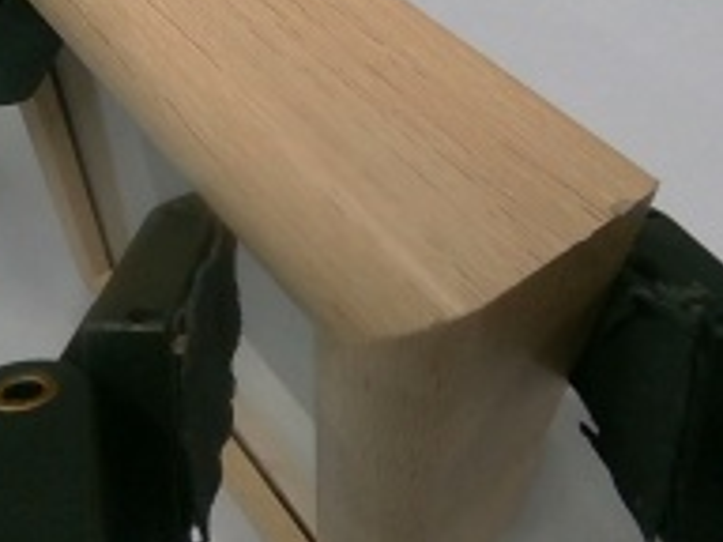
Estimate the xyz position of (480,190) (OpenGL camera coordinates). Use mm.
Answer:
(10, 7, -72)

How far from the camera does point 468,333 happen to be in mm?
67

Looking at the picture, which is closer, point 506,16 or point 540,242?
point 540,242

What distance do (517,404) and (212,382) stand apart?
0.106 ft

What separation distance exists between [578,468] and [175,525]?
5.09 inches

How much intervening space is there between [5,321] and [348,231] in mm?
165

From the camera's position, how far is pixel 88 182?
0.163 m

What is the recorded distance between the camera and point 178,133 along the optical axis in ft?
0.261

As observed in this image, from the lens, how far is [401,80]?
0.263 feet

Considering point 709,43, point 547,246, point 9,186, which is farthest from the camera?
point 709,43

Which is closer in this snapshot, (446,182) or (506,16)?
(446,182)

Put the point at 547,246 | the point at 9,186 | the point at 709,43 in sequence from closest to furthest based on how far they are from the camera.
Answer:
1. the point at 547,246
2. the point at 9,186
3. the point at 709,43

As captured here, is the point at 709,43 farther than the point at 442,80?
Yes

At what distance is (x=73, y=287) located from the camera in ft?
0.696

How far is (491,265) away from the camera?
0.068 meters

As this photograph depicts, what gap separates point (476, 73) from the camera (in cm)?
8.1

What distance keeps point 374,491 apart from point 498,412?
0.59 inches

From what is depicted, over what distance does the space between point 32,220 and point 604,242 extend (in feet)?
0.625

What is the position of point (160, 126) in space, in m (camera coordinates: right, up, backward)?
(-0.021, 0.015, -0.082)

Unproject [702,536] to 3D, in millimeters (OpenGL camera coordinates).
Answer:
(33, -25, -82)

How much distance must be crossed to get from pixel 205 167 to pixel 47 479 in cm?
3.3

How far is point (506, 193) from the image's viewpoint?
0.072 meters

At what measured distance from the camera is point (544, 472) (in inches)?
7.28
